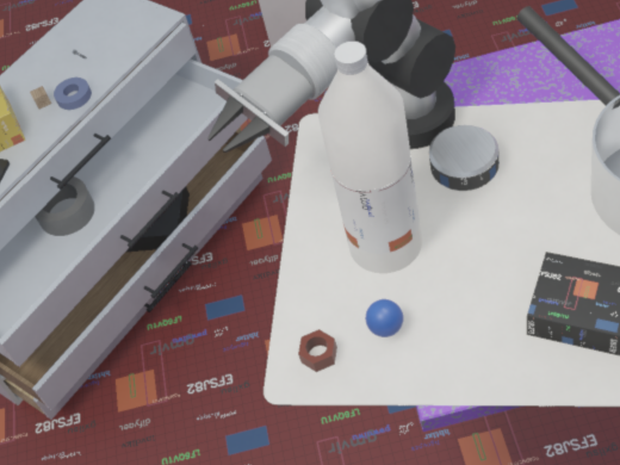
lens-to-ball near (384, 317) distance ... 1117 mm
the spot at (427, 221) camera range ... 1236 mm
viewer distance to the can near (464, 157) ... 1240 mm
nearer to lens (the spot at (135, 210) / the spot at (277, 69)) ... the spot at (277, 69)
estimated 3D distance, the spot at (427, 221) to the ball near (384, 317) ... 171 mm
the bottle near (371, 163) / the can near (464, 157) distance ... 232 mm
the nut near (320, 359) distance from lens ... 1121 mm
